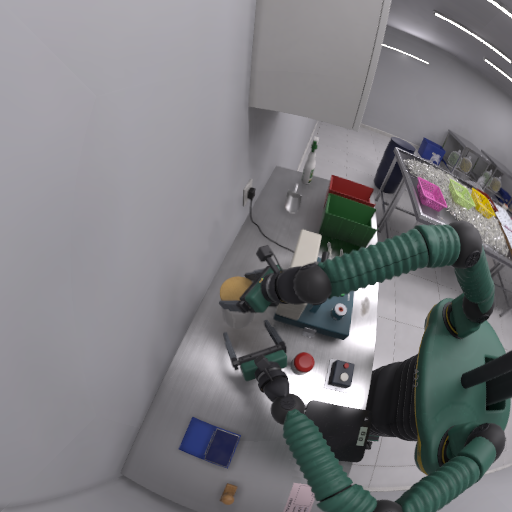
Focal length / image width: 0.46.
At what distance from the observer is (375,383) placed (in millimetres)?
719

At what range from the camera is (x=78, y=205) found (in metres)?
0.22

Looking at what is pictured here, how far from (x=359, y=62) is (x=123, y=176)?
59.6cm

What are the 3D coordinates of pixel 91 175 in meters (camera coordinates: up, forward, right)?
(0.095, 0.220, -0.194)

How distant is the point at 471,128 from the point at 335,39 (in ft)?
21.20

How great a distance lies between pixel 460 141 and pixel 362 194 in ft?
16.00

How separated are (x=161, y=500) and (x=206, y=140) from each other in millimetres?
955

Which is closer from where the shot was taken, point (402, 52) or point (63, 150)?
point (63, 150)

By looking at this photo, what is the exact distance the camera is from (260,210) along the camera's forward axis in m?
1.08

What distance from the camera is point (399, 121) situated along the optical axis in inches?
168.63

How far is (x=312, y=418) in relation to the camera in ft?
1.78

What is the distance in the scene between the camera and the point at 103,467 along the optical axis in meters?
0.32

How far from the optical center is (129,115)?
0.24m

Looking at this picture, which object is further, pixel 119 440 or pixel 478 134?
pixel 478 134

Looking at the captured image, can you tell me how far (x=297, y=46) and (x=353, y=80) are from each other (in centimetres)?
17.0

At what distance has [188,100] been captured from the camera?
34.3 cm

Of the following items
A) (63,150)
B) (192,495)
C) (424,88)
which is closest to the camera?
(63,150)

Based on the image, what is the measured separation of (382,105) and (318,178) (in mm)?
4935

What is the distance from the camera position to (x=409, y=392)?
22.56 inches

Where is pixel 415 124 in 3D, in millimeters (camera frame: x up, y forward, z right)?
(3160, 4146, 3833)

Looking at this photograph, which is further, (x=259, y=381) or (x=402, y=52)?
(x=402, y=52)

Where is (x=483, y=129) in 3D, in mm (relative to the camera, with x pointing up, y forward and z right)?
(3121, 3252, 5614)

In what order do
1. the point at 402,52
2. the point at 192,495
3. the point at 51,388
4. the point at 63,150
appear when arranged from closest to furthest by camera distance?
the point at 63,150
the point at 51,388
the point at 192,495
the point at 402,52
